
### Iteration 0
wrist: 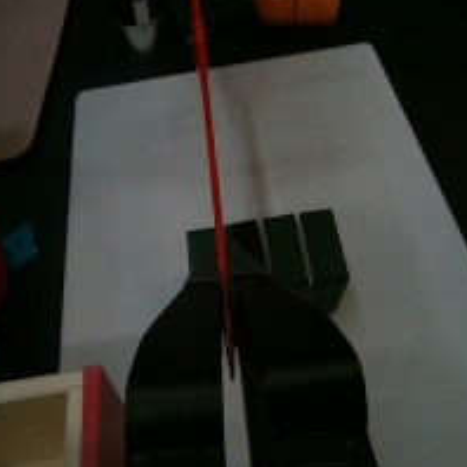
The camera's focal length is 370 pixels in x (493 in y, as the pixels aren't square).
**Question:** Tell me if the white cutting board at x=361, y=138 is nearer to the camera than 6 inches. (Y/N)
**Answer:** N

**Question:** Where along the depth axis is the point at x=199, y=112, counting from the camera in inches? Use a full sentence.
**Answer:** Relative to the camera, the point at x=199, y=112 sits at a depth of 12.1 inches.

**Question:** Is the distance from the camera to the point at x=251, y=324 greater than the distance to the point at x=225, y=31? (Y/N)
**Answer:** N

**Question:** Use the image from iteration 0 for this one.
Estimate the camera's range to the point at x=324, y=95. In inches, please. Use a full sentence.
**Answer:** The scene depth at the point at x=324, y=95 is 12.4 inches.


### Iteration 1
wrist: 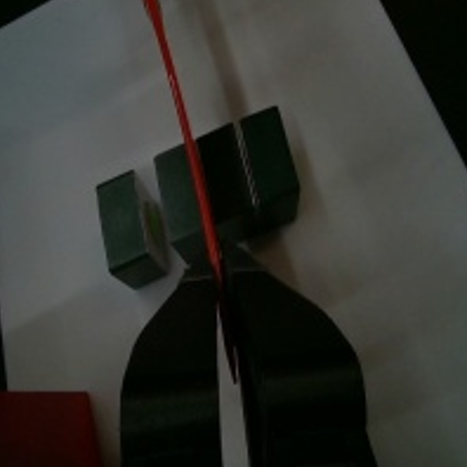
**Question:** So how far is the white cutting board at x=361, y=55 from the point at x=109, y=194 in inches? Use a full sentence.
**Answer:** Going straight from the white cutting board at x=361, y=55 to the point at x=109, y=194 covers 6.4 inches.

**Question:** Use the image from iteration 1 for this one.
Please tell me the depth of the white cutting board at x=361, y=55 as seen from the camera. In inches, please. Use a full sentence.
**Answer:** The white cutting board at x=361, y=55 lies at roughly 8.7 inches from the camera.

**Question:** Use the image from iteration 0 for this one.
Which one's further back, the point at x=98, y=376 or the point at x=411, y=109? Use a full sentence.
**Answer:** Comparing how far the point at x=98, y=376 and the point at x=411, y=109 are from the camera, the farther is the point at x=411, y=109.

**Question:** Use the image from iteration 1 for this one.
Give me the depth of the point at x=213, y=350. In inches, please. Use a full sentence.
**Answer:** As far as I can tell, the point at x=213, y=350 is 3.3 inches from the camera.

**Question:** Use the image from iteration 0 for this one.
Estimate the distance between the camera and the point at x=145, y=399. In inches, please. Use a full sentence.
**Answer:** Seen from the camera, the point at x=145, y=399 lies at a depth of 2.9 inches.

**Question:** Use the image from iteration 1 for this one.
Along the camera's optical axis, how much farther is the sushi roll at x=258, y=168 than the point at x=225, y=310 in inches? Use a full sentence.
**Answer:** Measured from the camera, the sushi roll at x=258, y=168 sits behind the point at x=225, y=310 by 1.8 inches.

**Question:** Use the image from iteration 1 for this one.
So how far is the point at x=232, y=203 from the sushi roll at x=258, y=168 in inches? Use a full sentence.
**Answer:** The straight-line distance between the point at x=232, y=203 and the sushi roll at x=258, y=168 is 0.7 inches.

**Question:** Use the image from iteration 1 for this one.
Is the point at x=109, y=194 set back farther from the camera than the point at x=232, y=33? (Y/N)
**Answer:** N

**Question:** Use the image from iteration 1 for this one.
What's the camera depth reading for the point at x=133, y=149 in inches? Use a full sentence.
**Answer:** Along the camera's viewing axis, the point at x=133, y=149 is 8.9 inches out.

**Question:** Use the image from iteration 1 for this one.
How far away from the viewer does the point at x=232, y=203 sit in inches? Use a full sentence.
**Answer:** The distance from the camera to the point at x=232, y=203 is 6.6 inches.

